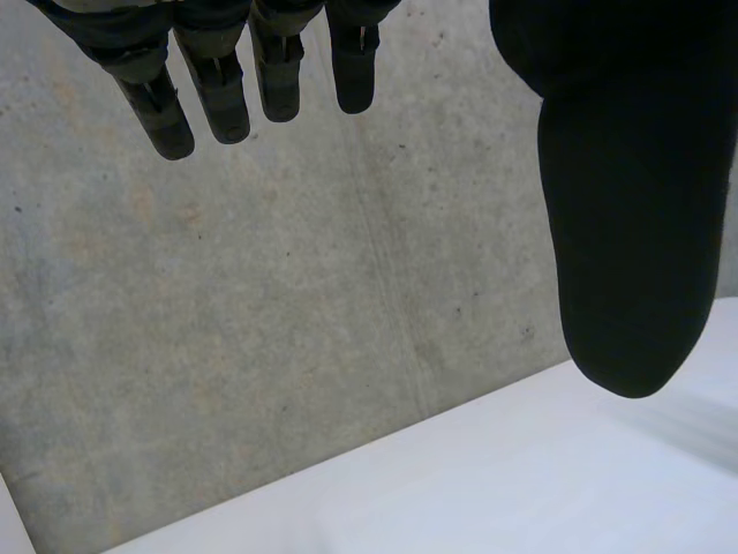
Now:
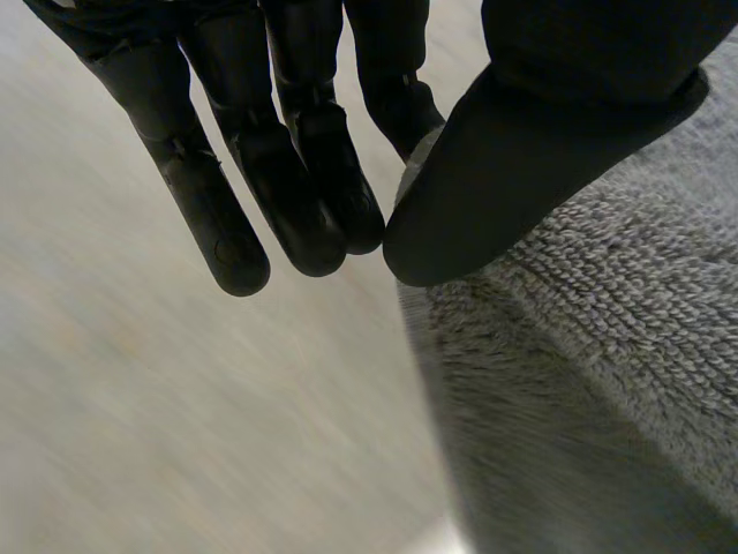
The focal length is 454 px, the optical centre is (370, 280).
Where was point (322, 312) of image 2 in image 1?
[344, 218]
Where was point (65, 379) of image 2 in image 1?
[126, 224]
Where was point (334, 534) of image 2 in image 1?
[314, 390]
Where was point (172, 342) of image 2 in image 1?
[216, 214]
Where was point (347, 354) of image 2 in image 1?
[356, 259]
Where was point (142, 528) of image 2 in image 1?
[173, 350]
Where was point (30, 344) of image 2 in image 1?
[101, 188]
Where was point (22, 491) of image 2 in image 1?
[88, 302]
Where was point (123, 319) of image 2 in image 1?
[179, 185]
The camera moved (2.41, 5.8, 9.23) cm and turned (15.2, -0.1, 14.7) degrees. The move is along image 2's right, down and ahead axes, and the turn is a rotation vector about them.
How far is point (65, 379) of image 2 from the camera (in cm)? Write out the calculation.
Same point in image 1: (126, 224)
Lens distortion: small
Without the rotation = (126, 224) rotated by (-15.2, 0.1, -14.7) degrees = (131, 409)
Disparity in x = 131 - 65 = 66 px
Pixels from centre = 131 - 370 = -239 px
Depth = (focal length · move right - pixels from centre · move ahead) / disparity = (454 · 2.41 - (-239) · 9.23) / 66 = (1094.14 - (-2205.97)) / 66 = 3300.11 / 66 = 50.0 cm
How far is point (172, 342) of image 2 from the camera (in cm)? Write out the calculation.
Same point in image 1: (216, 214)
Lens distortion: small
Without the rotation = (216, 214) rotated by (-15.2, 0.1, -14.7) degrees = (219, 375)
Disparity in x = 219 - 172 = 47 px
Pixels from centre = 219 - 370 = -151 px
Depth = (focal length · move right - pixels from centre · move ahead) / disparity = (454 · 2.41 - (-151) · 9.23) / 47 = (1094.14 - (-1393.73)) / 47 = 2487.87 / 47 = 52.9 cm
